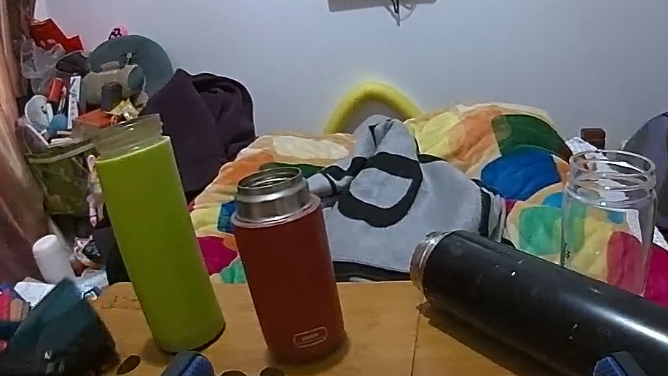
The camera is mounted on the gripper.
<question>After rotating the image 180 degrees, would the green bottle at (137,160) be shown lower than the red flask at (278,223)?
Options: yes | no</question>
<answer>yes</answer>
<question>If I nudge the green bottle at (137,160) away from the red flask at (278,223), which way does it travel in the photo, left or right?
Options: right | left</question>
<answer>left</answer>
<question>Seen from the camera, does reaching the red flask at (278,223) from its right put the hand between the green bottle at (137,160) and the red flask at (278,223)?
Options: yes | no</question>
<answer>no</answer>
